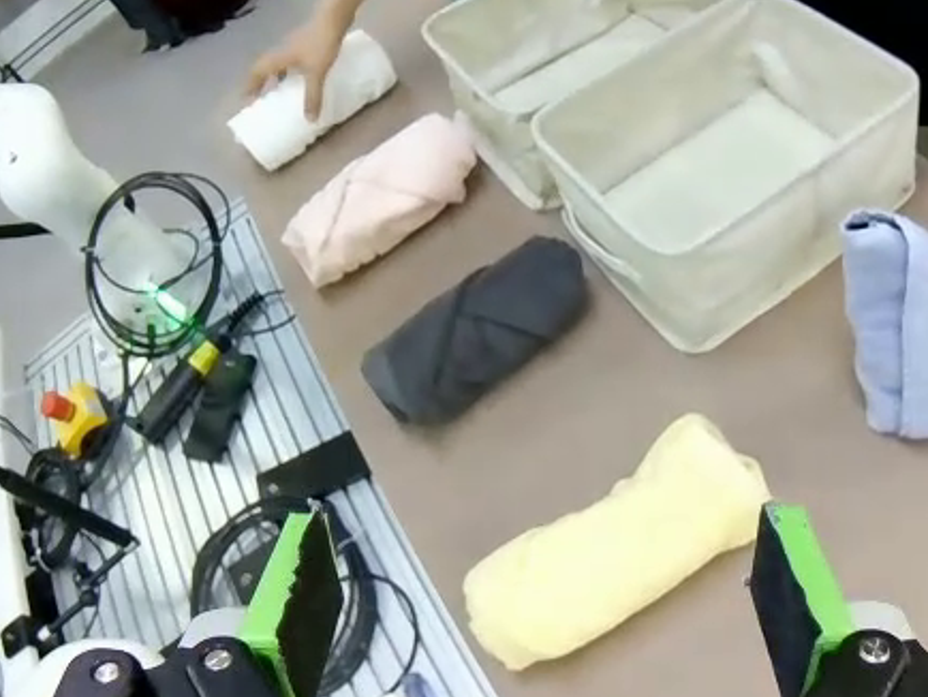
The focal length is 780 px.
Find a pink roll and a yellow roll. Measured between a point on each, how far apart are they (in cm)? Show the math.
Pink roll: at (388, 193), depth ≈ 76.4 cm
Yellow roll: at (582, 574), depth ≈ 49.8 cm
Offset across the image ≈ 34.4 cm
Depth offset = 76.4 − 49.8 = 26.6 cm
Distance = √(offset across the image² + depth offset²) = √(34.4² + 26.6²) = 43.5 cm
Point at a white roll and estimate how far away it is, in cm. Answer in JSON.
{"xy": [274, 129], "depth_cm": 90.3}
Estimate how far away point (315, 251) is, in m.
0.742
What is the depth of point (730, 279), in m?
0.587
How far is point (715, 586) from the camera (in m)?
0.538
